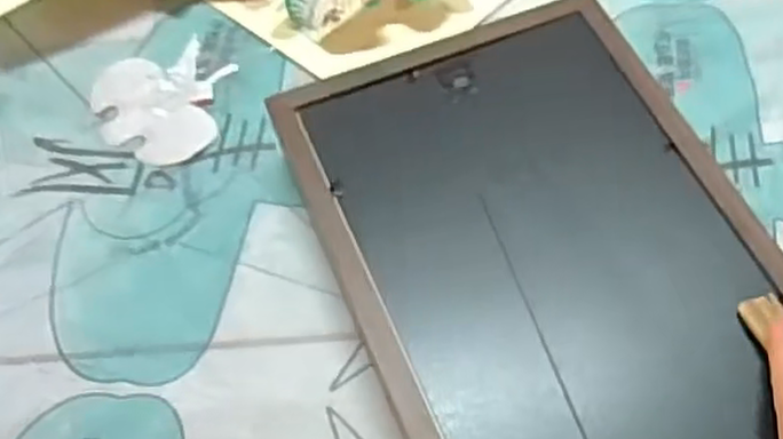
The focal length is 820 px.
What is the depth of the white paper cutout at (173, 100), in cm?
51.1
